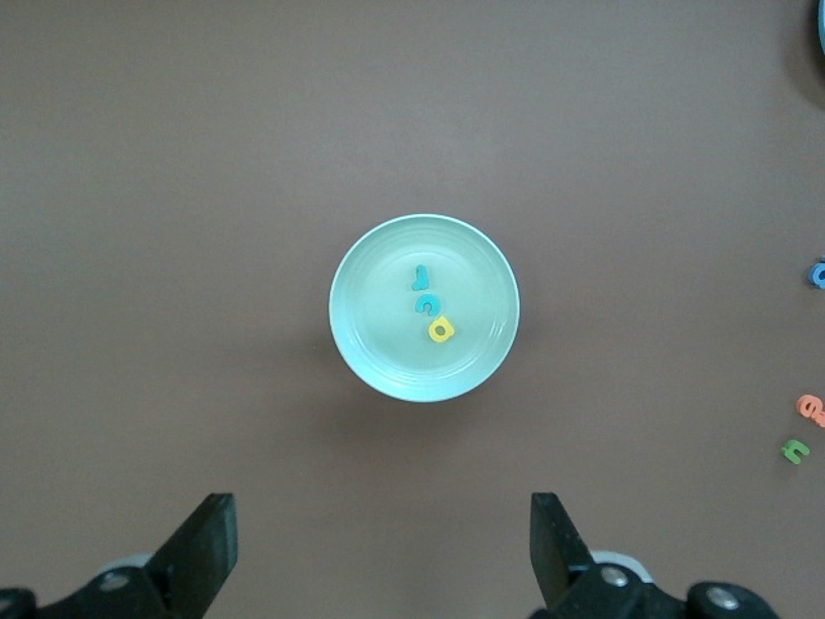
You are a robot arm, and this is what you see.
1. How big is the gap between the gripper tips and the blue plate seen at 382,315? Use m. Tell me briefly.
The blue plate seen at 382,315 sits 0.383 m from the gripper's fingertips.
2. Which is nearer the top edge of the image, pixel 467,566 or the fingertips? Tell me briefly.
The fingertips are nearer the top of the image than pixel 467,566.
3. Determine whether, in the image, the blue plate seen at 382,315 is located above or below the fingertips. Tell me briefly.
The blue plate seen at 382,315 appears above the fingertips in the image.
